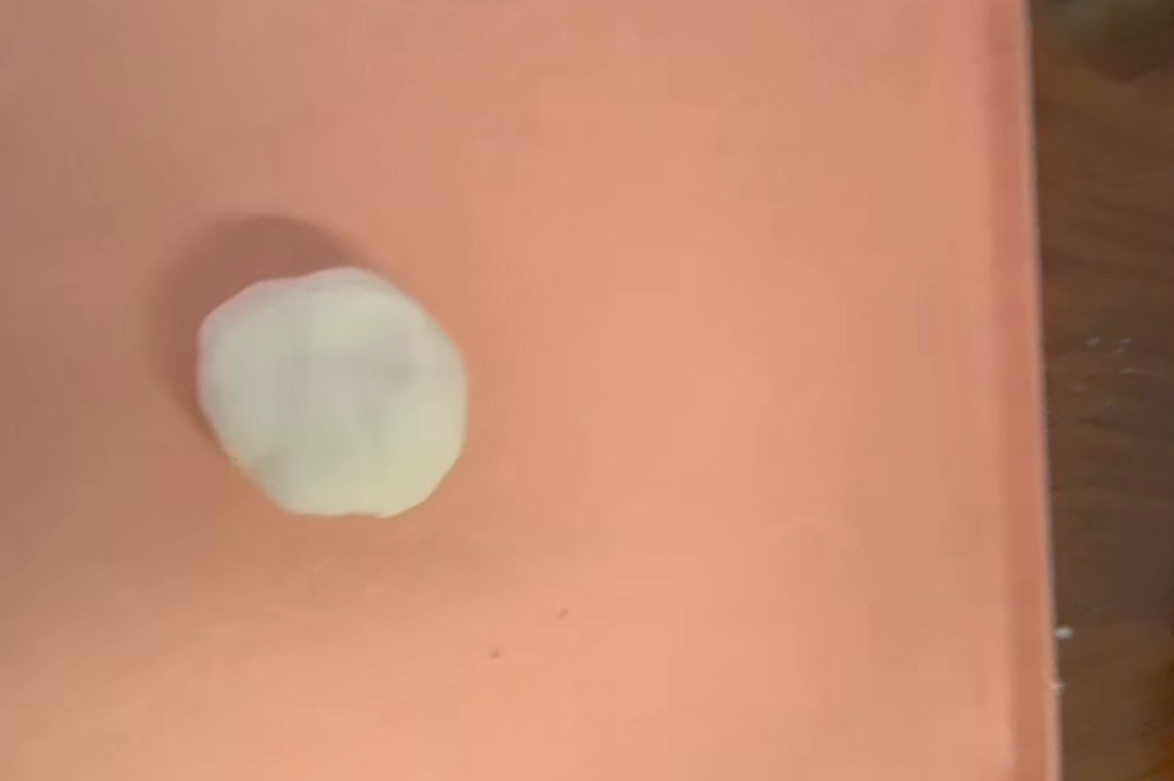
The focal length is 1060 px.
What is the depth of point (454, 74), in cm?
22.6
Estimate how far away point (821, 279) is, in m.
0.275
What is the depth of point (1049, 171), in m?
0.327
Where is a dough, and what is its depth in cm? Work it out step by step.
Pixel: (331, 392)
Endpoints: (196, 392), (468, 392)
Size in pixels = 468 − 196 = 272 px
Physical size ≈ 4.9 cm
Depth = focal length × physical size ÷ size in pixels = 1060 × 4.9 ÷ 272 = 19.1 cm
